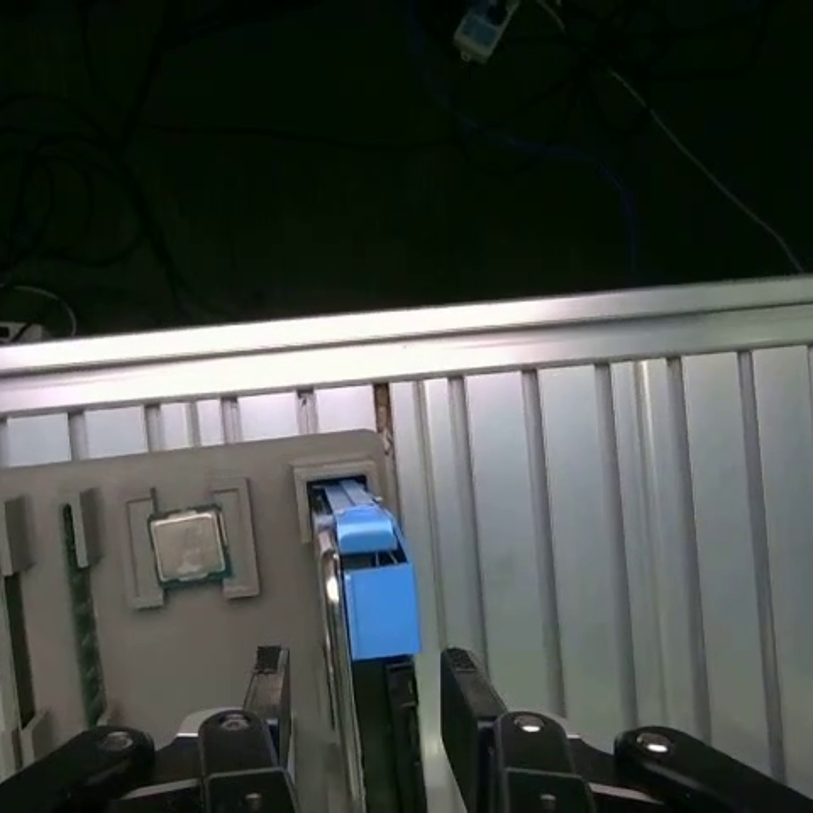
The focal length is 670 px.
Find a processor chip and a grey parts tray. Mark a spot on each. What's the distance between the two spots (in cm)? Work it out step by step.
Processor chip: at (187, 537), depth ≈ 32.9 cm
Grey parts tray: at (105, 639), depth ≈ 33.9 cm
Offset in the image plane ≈ 7.0 cm
Depth offset = 33.9 − 32.9 = 1.0 cm
Distance = √(offset in the image plane² + depth offset²) = √(7.0² + 1.0²) = 7.1 cm
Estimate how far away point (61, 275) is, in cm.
117.2
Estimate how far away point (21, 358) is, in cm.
34.5
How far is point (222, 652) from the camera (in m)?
0.342
